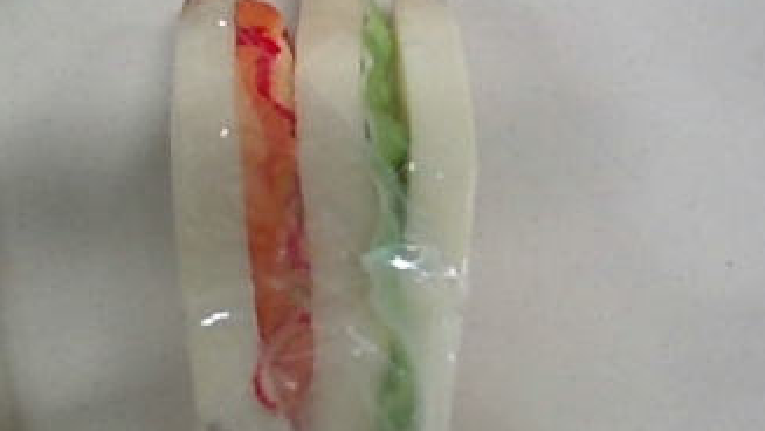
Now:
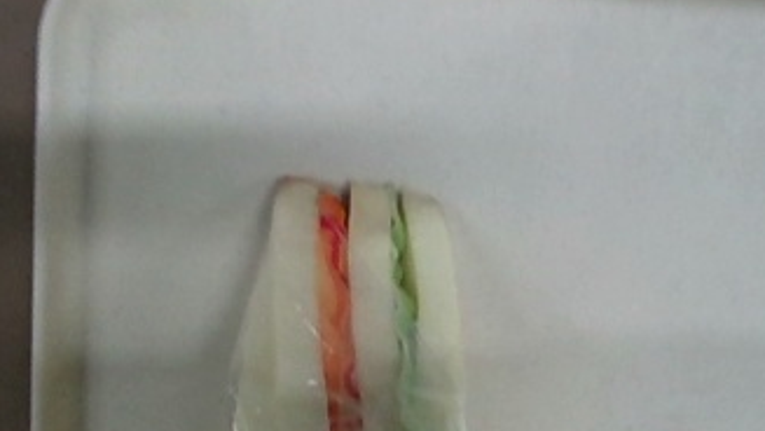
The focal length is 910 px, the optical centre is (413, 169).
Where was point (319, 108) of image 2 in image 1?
out of view
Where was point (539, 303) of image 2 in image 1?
[576, 119]
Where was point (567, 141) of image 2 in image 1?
out of view
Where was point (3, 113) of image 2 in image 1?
out of view
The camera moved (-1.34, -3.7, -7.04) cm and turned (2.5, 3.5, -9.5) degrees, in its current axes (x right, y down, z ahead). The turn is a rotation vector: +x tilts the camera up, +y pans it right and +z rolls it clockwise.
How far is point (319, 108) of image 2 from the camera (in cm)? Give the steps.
Match in image 1: out of view, so can't triangulate
Estimated depth ~ 25.7 cm
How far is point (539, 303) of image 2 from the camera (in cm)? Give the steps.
Match in image 1: (576, 119)
Lens distortion: small
Corrected for the turn = (576, 119) rotated by (-2.5, -3.5, 9.5) degrees = (522, 182)
Disparity in y = 182 - 303 = -121 px
Pixels from centre = 182 - 169 = 13 px
Depth = (focal length * move down - pixels from centre * move ahead) / disparity = (910 * (-3.7) - 13 * (-7.04)) / (-121) = (-3367 - (-91.52)) / (-121) = -3275.48 / (-121) = 27.1 cm
